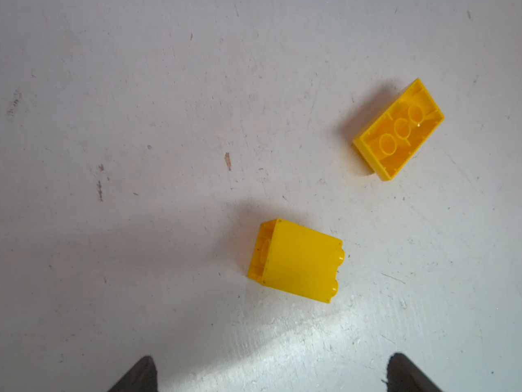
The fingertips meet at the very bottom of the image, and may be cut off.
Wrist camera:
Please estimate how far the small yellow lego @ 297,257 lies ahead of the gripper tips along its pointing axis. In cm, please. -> 5.3 centimetres
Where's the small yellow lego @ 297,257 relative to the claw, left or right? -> Right
